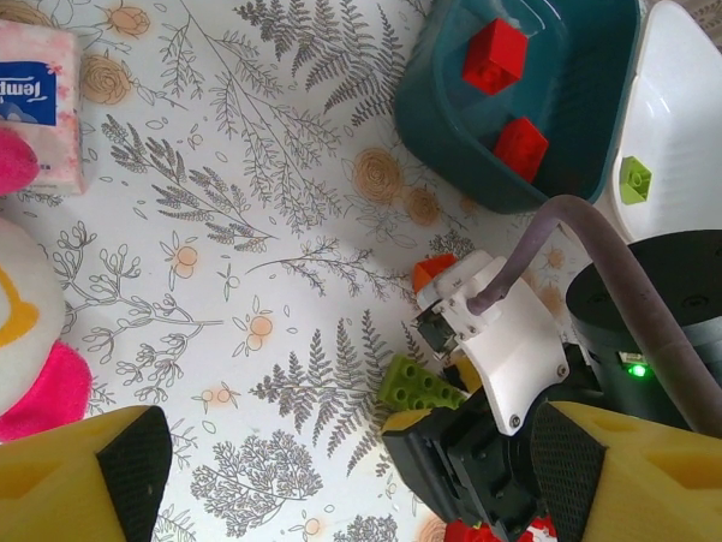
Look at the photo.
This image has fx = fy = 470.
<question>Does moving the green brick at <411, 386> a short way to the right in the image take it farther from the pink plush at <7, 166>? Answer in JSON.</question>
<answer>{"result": "yes"}</answer>
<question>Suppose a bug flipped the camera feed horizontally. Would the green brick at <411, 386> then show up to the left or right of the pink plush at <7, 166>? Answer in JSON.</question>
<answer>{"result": "left"}</answer>
